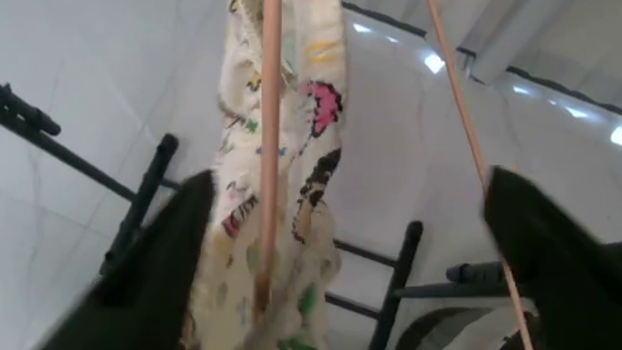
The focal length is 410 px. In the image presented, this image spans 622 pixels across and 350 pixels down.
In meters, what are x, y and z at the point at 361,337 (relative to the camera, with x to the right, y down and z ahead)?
(0.129, 0.419, 1.034)

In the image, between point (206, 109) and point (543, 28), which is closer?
point (543, 28)

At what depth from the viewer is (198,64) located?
121.7cm

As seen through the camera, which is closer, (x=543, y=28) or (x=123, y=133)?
(x=543, y=28)

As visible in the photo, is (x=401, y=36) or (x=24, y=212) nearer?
(x=24, y=212)

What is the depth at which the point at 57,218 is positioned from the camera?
108.3cm

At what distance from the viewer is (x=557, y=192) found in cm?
116.1

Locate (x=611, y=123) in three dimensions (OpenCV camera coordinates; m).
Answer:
(0.910, -0.156, 1.214)

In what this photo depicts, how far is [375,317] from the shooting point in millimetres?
1041

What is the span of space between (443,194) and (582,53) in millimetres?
521

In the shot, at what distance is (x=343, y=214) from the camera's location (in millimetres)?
1116

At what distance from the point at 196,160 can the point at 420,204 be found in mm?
635

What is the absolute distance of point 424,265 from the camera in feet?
3.577

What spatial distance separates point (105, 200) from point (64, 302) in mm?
273

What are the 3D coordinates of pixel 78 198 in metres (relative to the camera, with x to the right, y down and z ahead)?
(-0.625, 0.063, 1.100)

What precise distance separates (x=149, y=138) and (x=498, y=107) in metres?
1.017

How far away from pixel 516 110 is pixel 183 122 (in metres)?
0.974

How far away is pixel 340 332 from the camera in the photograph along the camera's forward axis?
103.6 centimetres

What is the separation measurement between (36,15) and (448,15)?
1204 mm

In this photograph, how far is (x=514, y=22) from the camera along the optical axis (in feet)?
3.268

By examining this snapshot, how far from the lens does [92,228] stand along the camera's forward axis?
1.080 metres
